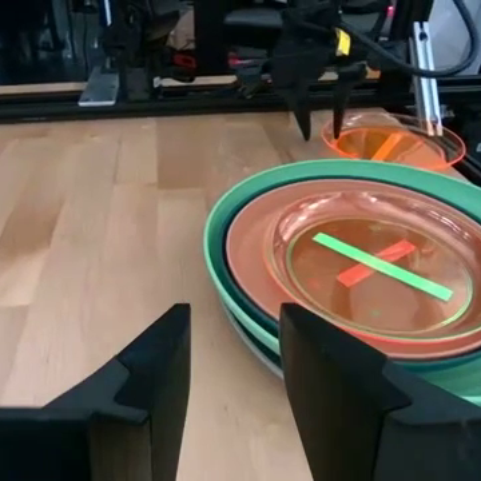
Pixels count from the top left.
Along the approach vector, what's the offset from the TCP to the brown plate seen at x=378, y=218? Give it in centimetres.
Approx. 23.1 centimeters.
To get my fingers lined up with the brown plate seen at x=378, y=218, which way and how far do I move sideways? Give it in centimetres.
Right 13.5 centimeters.
